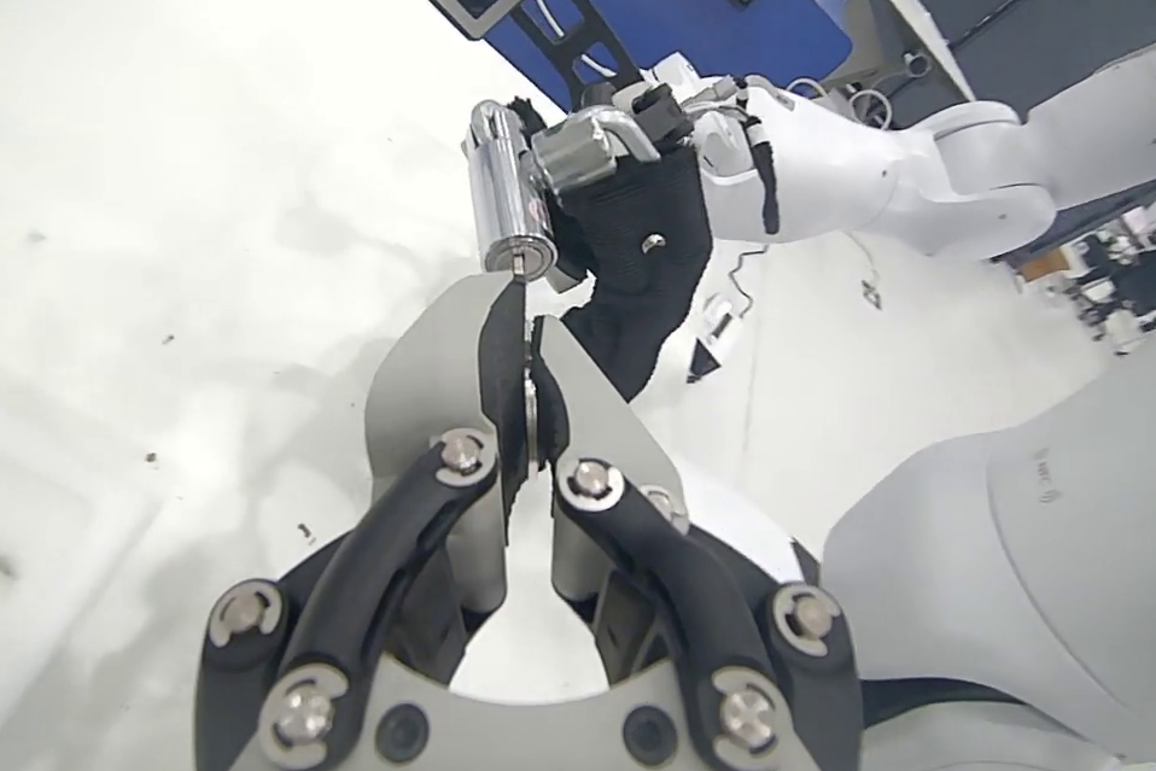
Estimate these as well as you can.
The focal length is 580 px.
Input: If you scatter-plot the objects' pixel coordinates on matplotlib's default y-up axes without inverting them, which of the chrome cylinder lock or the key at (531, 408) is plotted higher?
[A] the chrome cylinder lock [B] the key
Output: [B]
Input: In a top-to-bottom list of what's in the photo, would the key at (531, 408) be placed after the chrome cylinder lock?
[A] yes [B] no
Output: [A]
